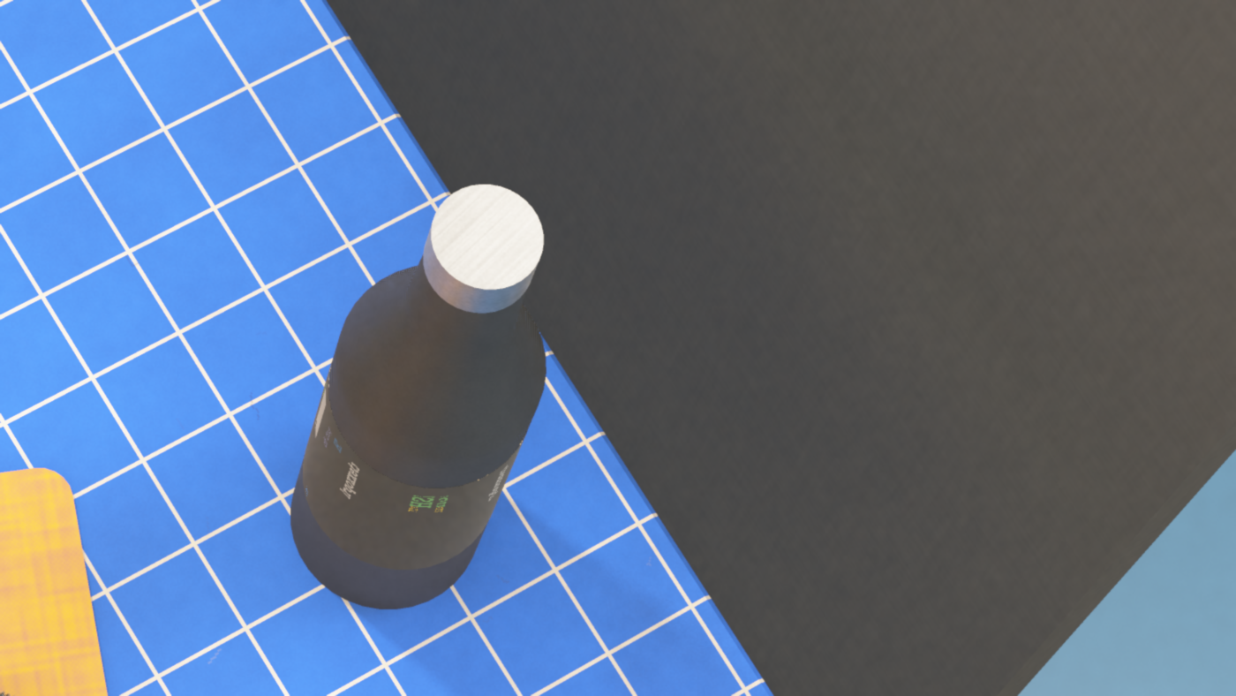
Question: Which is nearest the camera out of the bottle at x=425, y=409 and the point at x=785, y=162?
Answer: bottle at x=425, y=409

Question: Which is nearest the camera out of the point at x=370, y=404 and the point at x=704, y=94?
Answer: point at x=370, y=404

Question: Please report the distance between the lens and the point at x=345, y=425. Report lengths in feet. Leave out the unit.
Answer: 4.0

